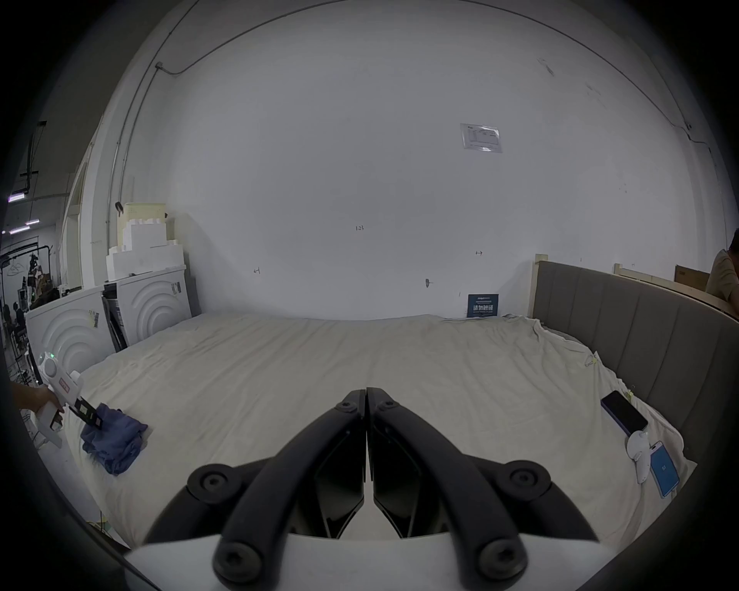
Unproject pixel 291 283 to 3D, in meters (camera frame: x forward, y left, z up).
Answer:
(1.189, 0.446, 0.071)

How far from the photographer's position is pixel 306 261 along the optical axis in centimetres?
114.8

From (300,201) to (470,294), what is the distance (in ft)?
3.40

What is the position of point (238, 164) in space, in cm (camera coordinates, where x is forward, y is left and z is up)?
(106.2, 83.9, 84.2)

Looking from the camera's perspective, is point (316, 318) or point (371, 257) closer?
point (371, 257)

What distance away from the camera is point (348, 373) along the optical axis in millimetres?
614

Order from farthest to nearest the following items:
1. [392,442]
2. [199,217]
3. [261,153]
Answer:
[199,217] > [261,153] > [392,442]

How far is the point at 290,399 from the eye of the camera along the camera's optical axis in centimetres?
48.8

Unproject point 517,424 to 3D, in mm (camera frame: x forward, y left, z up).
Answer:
(348, -320, -278)

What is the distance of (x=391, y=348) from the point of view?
2.507 ft

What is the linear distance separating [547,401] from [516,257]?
2.756ft

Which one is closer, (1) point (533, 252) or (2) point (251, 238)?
(1) point (533, 252)

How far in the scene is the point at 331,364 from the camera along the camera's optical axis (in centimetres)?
66.9

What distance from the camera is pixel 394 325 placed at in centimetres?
99.8

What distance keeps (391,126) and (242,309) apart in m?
1.41

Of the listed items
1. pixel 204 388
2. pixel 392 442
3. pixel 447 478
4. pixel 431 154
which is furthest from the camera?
pixel 431 154

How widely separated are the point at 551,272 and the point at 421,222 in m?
0.68

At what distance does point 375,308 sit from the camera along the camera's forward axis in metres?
1.15

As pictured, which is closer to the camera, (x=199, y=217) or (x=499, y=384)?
(x=499, y=384)

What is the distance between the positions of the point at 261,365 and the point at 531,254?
135.8cm

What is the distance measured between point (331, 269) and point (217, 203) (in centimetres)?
93.8

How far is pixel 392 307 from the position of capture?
1139mm

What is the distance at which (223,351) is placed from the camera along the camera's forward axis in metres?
0.72
